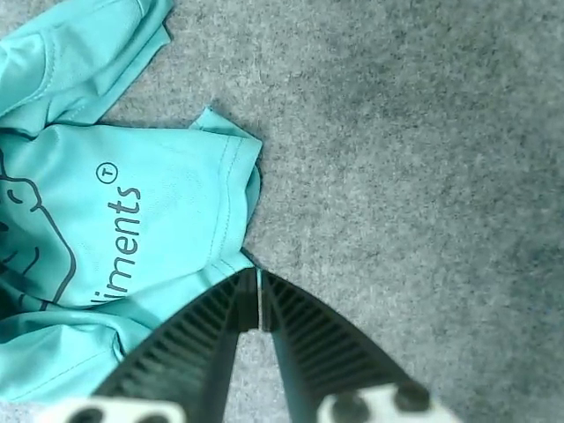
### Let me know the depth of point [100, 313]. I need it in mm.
235 millimeters.

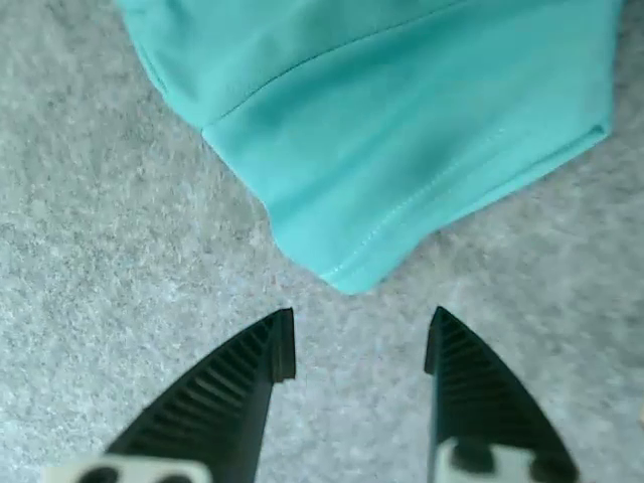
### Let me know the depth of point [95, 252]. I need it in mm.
204 millimeters.

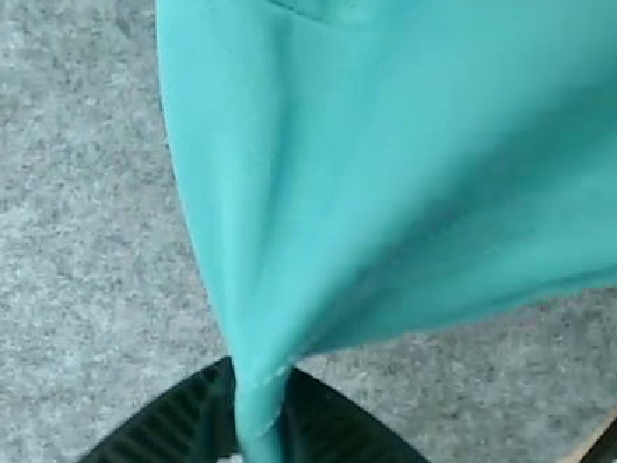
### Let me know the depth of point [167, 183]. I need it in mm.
168 millimeters.

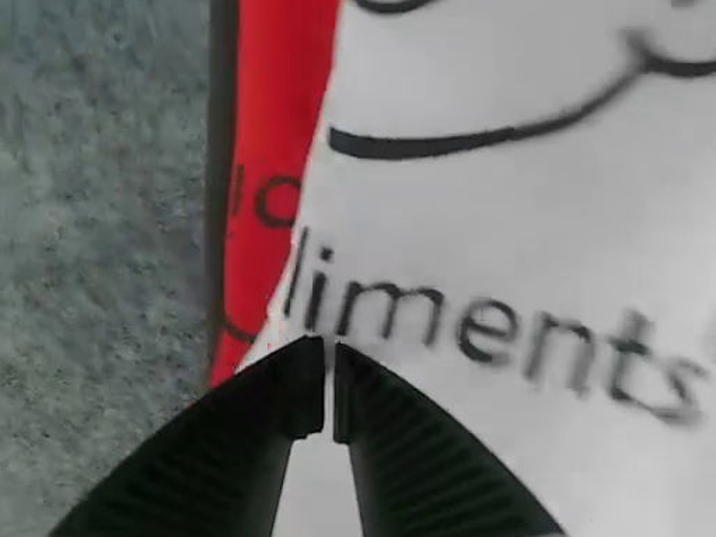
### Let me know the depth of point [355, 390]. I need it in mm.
116 millimeters.

